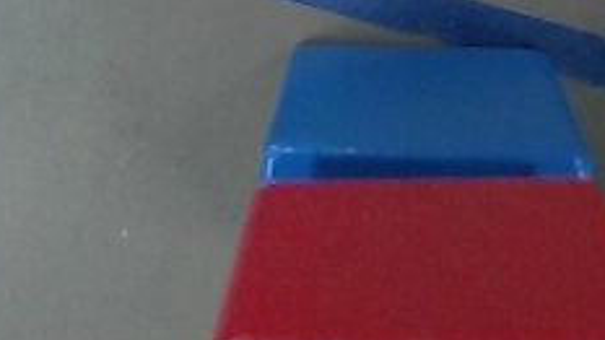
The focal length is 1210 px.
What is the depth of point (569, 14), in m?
0.224
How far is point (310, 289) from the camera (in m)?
0.141
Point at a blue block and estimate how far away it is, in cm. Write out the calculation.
Position in the image: (370, 112)
Endpoints: (276, 112), (569, 112)
Apparent size = 569 − 276 = 293 px
Physical size ≈ 4.7 cm
Depth = focal length × physical size / apparent size = 1210 × 4.7 / 293 = 19.4 cm
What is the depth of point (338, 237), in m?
0.155
